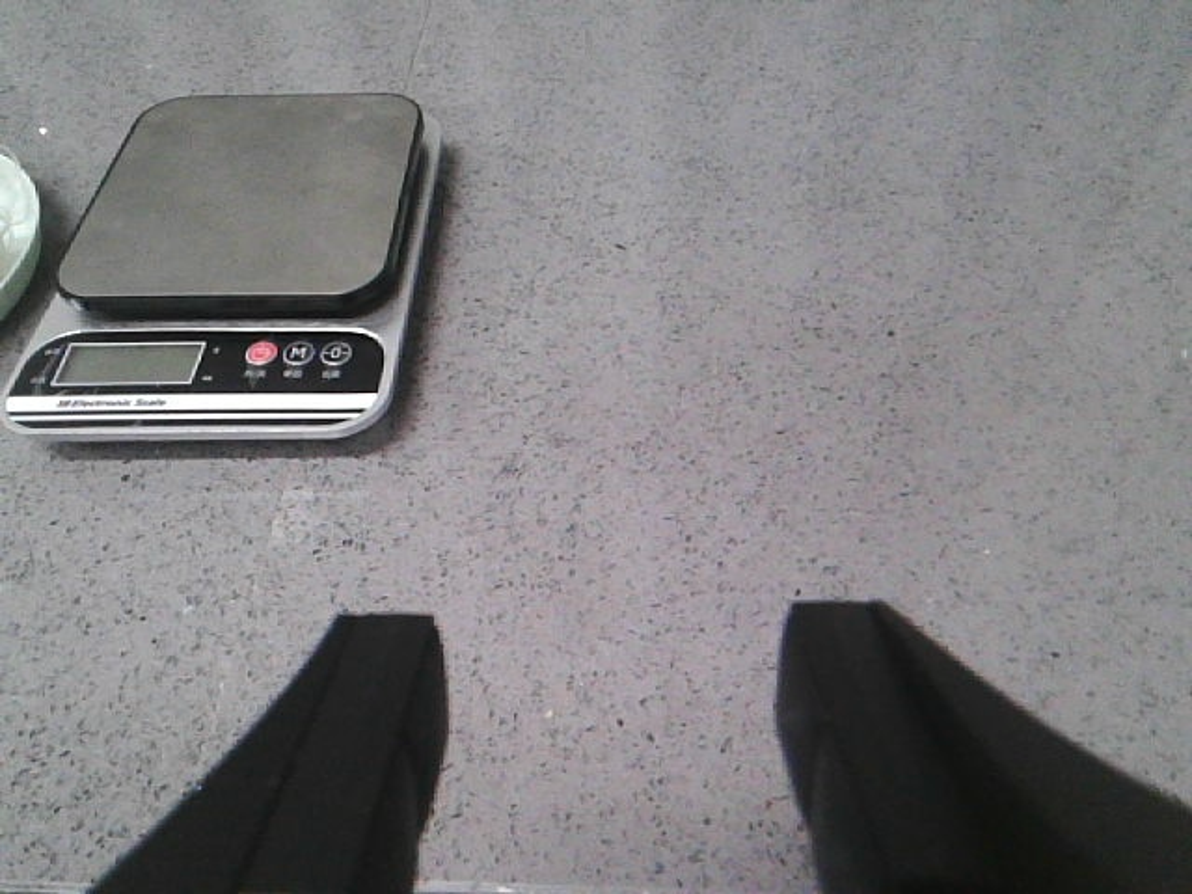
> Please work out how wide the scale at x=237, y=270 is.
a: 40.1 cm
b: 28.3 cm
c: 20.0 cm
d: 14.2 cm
d
